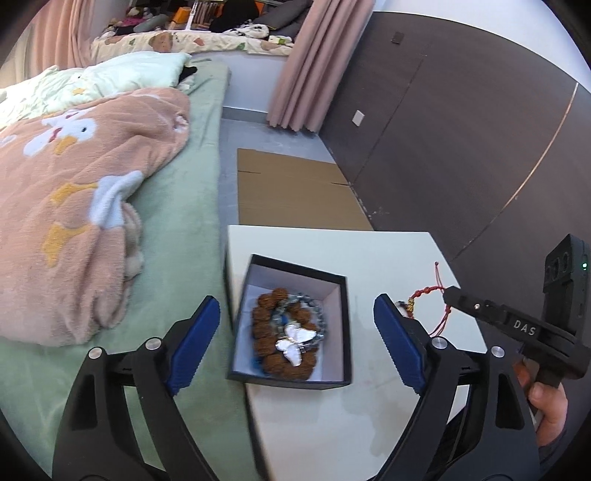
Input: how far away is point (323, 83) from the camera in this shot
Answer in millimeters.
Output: 1359
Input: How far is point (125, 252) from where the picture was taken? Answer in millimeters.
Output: 201
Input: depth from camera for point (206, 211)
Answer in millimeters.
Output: 323
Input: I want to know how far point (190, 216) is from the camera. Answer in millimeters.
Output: 303
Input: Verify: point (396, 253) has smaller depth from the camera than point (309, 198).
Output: Yep
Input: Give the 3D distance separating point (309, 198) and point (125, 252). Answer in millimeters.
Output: 1029
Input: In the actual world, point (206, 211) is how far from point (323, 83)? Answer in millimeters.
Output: 1526
